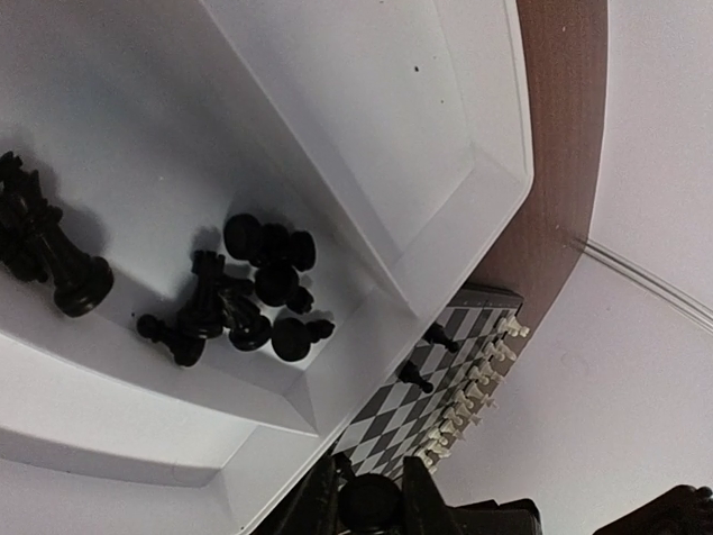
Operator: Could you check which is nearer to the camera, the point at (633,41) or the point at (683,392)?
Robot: The point at (633,41)
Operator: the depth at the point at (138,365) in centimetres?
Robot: 10.2 centimetres
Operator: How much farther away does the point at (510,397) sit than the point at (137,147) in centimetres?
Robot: 63.5 centimetres
